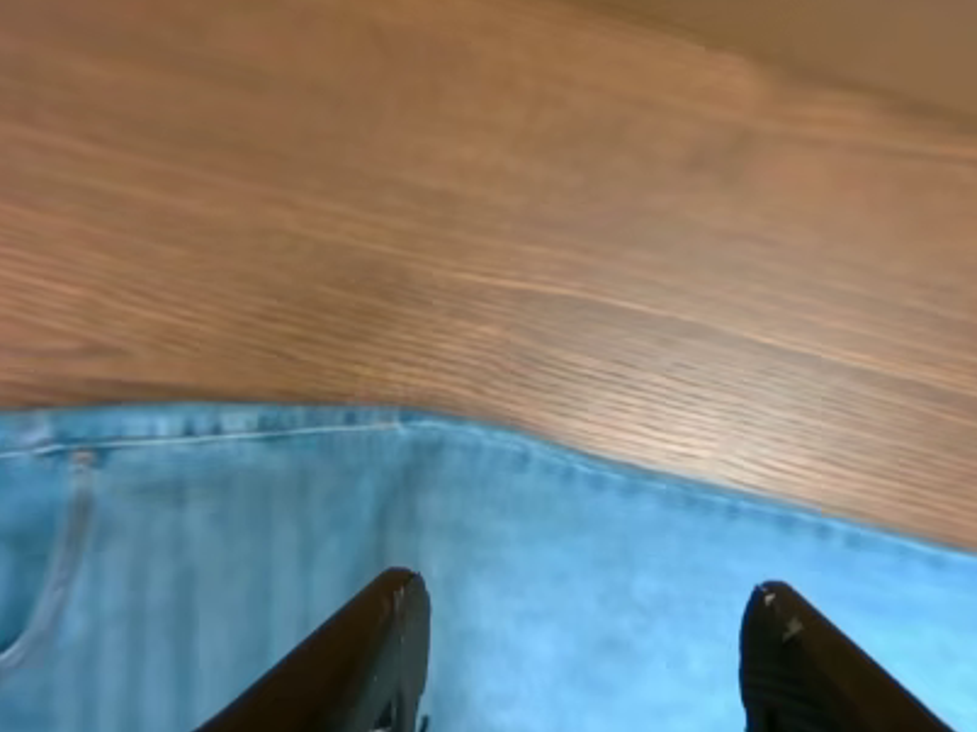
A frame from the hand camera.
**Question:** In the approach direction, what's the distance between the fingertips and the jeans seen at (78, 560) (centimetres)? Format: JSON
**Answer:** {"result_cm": 21.2}

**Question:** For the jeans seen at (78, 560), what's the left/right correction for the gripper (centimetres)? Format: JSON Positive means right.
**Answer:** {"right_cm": -24.1}

